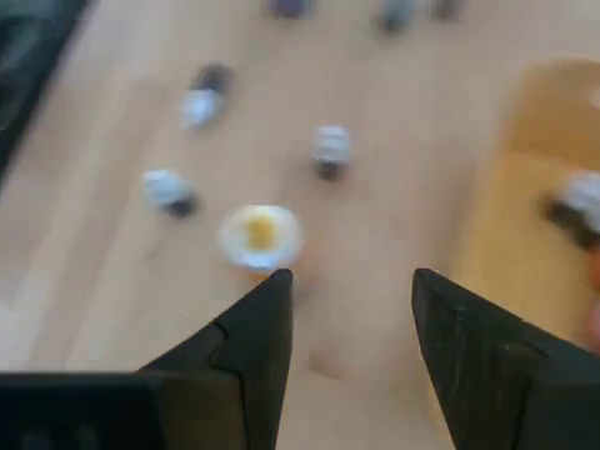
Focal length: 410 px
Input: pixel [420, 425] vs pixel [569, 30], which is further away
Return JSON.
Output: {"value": "pixel [569, 30]"}
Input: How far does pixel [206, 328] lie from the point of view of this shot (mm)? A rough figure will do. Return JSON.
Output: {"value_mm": 71}
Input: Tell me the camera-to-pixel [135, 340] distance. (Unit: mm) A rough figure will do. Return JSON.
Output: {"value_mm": 245}
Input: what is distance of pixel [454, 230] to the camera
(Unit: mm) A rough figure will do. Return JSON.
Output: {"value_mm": 258}
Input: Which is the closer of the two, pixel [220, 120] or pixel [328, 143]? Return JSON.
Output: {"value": "pixel [328, 143]"}
